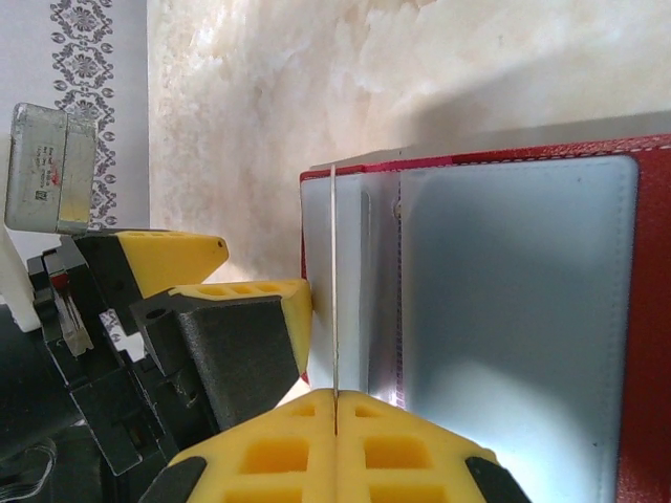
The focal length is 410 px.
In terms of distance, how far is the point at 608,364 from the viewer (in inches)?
3.55

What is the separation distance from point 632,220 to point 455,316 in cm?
5.2

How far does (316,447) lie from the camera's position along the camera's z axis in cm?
6.7

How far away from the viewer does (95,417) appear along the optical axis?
141mm

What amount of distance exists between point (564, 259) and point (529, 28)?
2.41 inches

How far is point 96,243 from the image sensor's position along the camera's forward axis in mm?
219

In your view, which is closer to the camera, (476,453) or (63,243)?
(476,453)

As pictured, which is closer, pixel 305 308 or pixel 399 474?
pixel 399 474

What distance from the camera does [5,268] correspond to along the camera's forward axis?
0.466 ft

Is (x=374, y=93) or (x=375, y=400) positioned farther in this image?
(x=374, y=93)

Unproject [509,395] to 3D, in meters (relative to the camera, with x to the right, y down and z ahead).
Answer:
(0.047, 0.038, 0.110)

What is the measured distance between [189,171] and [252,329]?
0.28 m

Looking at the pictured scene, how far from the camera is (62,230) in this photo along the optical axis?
5.79 inches

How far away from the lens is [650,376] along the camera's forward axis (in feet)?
0.28

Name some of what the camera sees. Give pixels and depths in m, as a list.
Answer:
- card holder (652, 315): 0.083 m

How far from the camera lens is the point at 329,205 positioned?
16.5 cm

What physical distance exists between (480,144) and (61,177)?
0.14 metres

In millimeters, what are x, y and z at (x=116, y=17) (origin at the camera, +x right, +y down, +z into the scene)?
(-297, -324, 554)
